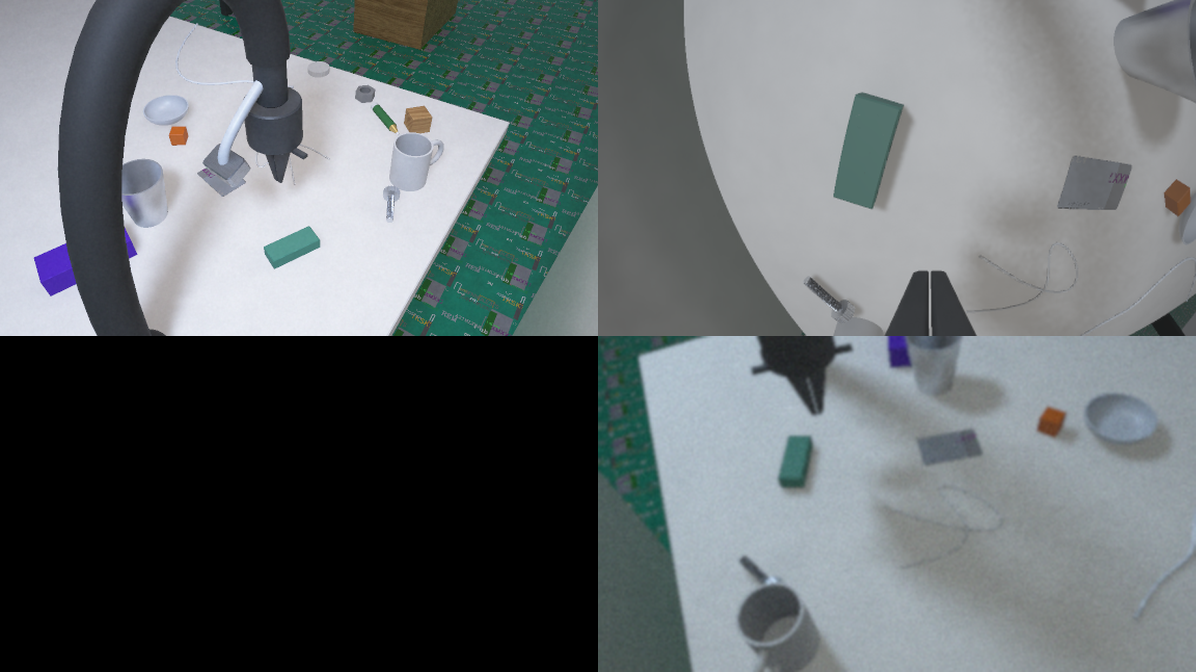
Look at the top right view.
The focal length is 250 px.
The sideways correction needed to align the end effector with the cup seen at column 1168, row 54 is 157 mm to the right.
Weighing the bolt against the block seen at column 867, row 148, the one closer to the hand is the block.
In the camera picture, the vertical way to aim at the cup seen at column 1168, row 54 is up.
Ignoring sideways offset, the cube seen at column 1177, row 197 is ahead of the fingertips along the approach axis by 86 mm.
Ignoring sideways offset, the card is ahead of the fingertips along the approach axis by 107 mm.
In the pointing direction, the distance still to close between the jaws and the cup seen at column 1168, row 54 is 38 mm.
